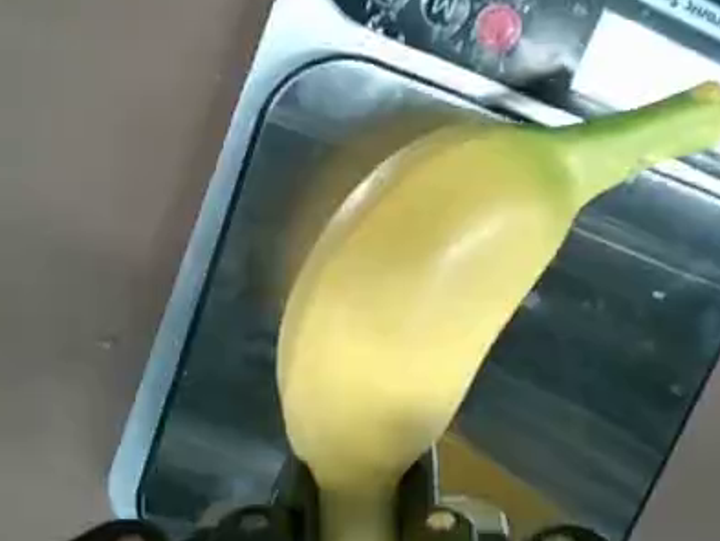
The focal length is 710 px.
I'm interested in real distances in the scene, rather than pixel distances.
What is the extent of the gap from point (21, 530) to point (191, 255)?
0.362 feet

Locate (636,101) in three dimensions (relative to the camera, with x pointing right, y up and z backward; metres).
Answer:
(0.072, 0.044, -0.179)

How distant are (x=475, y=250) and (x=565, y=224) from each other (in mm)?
23

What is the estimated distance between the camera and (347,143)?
173mm

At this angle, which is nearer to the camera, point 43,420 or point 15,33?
point 15,33

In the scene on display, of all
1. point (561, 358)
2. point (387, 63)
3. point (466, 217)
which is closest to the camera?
point (466, 217)

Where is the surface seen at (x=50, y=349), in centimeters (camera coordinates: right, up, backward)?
(-8.7, -2.2, -20.7)

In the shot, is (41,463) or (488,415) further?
(41,463)

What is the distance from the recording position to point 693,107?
15.1 cm

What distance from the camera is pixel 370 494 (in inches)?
5.28

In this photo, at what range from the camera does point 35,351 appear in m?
0.207

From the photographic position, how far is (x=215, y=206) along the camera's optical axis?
17.7cm

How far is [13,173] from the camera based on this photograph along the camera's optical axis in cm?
19.1

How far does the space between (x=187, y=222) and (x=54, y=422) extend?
0.072 m

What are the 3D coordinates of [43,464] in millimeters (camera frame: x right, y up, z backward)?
(-93, -57, -218)

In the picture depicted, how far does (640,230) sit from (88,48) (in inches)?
5.95

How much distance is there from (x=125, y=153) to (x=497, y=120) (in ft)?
0.323

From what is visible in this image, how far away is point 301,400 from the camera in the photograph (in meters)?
0.137

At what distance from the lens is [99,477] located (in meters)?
0.221

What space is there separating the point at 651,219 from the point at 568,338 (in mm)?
39

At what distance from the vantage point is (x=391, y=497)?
134 millimetres

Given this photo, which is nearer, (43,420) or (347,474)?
(347,474)

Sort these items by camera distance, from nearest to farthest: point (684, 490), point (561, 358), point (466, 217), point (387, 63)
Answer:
1. point (466, 217)
2. point (387, 63)
3. point (561, 358)
4. point (684, 490)
